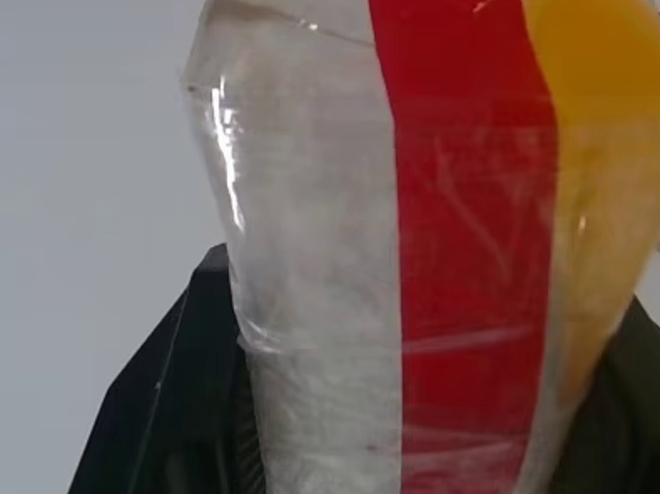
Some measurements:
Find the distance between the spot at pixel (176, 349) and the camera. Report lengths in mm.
The estimated depth of the spot at pixel (176, 349) from the camera is 68 mm.
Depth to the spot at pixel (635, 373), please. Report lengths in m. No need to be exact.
The camera sees the spot at pixel (635, 373) at a depth of 0.06 m.
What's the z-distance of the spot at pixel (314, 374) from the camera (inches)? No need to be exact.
Along the camera's viewing axis, the spot at pixel (314, 374) is 3 in out.
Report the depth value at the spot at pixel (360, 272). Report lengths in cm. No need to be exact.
Looking through the camera, the spot at pixel (360, 272) is about 6 cm away.
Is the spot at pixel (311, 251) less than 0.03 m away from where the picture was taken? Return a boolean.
false
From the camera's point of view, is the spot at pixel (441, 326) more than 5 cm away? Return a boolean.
true
